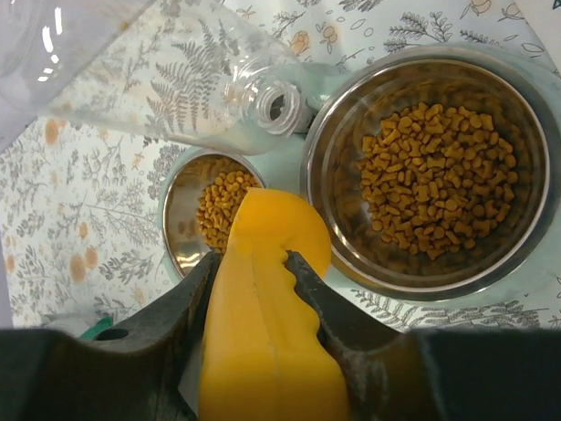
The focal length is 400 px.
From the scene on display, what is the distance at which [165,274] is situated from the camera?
1.347ft

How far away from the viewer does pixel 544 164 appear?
18.6 centimetres

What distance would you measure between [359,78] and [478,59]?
0.196ft

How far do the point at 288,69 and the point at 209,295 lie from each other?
18.4 centimetres

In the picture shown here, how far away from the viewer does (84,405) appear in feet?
0.133

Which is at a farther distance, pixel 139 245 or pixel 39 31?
pixel 139 245

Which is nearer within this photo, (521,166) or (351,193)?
(521,166)

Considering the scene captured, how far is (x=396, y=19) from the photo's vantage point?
0.892ft

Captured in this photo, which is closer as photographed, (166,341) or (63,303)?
(166,341)

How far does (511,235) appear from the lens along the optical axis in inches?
8.16

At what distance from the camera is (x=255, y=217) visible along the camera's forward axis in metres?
0.166

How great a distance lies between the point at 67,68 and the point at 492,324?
0.257m

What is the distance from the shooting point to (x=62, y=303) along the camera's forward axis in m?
0.539

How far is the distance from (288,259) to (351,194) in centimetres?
13.8

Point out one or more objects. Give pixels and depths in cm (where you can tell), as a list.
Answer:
- clear plastic bottle (139, 71)
- yellow-orange scoop (276, 309): 8.6 cm

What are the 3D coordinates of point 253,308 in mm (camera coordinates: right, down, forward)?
(-6, 21, 85)

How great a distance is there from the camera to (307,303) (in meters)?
0.095

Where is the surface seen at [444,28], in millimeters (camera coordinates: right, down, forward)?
(103, -115, 255)
